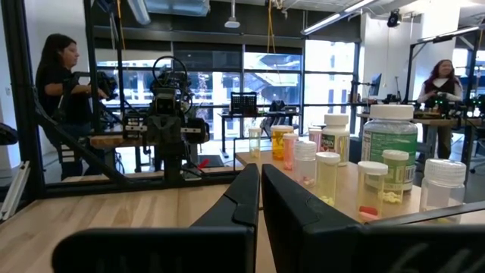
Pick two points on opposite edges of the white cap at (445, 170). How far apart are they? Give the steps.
Actual size ~ 2.7 cm
Opposite edges: (443, 183), (447, 160)
Size in the image = sqrt((447 - 443)**2 + (183 - 160)**2) = 23 px
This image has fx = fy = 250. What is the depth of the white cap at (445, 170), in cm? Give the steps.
Depth = focal length * actual size / size in the image = 250 * 2.7 / 23 = 29.3 cm
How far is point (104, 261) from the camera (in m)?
0.035
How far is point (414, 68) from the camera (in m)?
3.689
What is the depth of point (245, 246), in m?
0.035
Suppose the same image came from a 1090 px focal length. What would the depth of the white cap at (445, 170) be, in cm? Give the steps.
Depth = focal length * actual size / size in the image = 1090 * 2.7 / 23 = 128.0 cm
